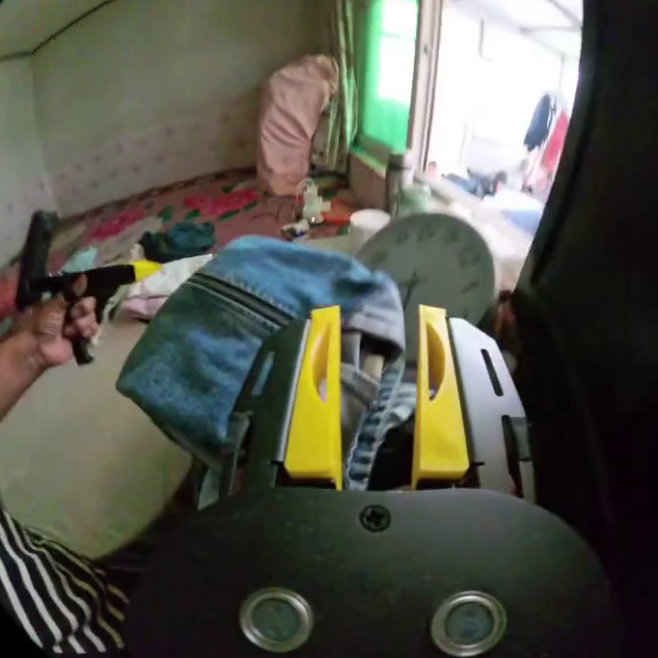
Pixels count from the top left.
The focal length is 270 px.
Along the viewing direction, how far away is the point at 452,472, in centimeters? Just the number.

5.7

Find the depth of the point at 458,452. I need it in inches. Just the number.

2.4

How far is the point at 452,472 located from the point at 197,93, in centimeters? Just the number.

302.9

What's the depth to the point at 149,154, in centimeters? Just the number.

203.0

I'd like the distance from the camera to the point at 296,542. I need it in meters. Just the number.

0.044

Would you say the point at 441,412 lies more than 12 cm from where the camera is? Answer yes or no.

No

